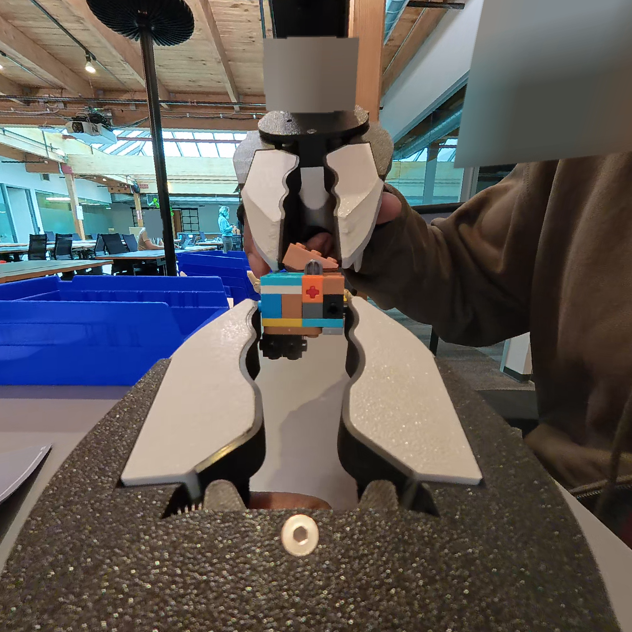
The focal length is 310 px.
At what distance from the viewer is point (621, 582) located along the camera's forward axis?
0.536 ft

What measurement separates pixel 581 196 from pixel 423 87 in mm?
4448

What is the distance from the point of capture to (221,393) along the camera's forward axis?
79 mm

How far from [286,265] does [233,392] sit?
0.078m

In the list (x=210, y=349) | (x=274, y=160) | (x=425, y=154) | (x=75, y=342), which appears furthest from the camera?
(x=425, y=154)

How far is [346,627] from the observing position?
4.0cm

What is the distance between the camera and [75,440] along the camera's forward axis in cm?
25.3

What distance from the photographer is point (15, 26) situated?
11.860ft

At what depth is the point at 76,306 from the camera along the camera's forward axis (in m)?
0.310

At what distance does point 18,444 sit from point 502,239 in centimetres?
50.3

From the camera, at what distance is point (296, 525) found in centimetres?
5.1

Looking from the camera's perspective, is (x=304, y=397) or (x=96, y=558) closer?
(x=96, y=558)

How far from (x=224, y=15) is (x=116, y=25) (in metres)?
3.193

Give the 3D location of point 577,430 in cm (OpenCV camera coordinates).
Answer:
(22.2, 10.0, 27.3)

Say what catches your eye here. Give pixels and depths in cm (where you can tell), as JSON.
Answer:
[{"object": "multicoloured brick model", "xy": [301, 307], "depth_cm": 11.9}, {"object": "orange brick", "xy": [303, 255]}]

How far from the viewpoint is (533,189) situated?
0.314 m

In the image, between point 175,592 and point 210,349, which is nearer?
point 175,592

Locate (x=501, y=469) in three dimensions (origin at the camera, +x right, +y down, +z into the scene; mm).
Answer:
(37, 32, 64)
